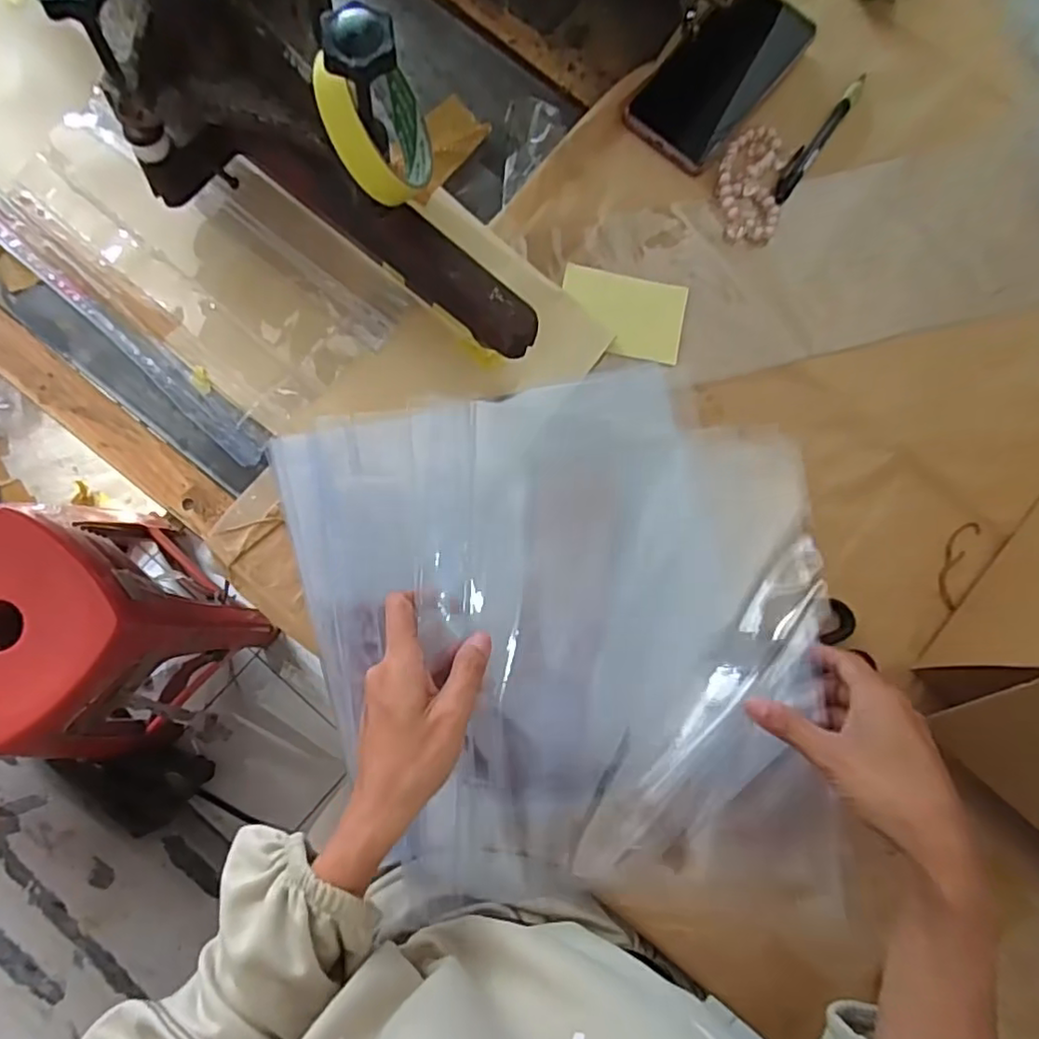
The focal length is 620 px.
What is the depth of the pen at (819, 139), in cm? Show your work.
Edge pixels: (863, 74), (774, 200)
Real size parallel to the image plane ≈ 12.3 cm
Apparent size = √((863 - 774)² + (200 - 74)²) = 154 px
Distance = focal length · real size / apparent size = 620 · 12.3 / 154 = 49.5 cm
